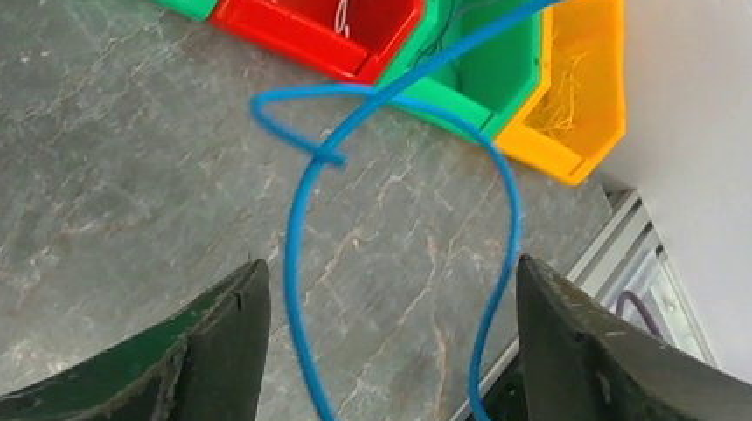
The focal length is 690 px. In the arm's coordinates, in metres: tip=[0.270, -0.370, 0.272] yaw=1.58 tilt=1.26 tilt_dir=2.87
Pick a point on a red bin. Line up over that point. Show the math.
Red bin: at (287, 13)
Where the gripper would land: (55, 344)
Offset right in the image: about 0.093 m
Offset up in the image: about 0.197 m
Image right, in the arm's axes = (cos(yaw), sin(yaw)) = (cos(1.58), sin(1.58)) = (-0.009, 1.000)
Image up, in the arm's axes = (-sin(yaw), cos(yaw)) = (-1.000, -0.009)
Move = offset right * image right + offset up * image up = 0.093 * (-0.009, 1.000) + 0.197 * (-1.000, -0.009) = (-0.198, 0.091) m
New position = tip + move = (0.270, -0.370) + (-0.198, 0.091) = (0.072, -0.279) m
Length of the move = sqrt((-0.198)^2 + 0.091^2) = 0.218 m
Already lined up (within 0.02 m)? 0.218 >= 0.02, so no
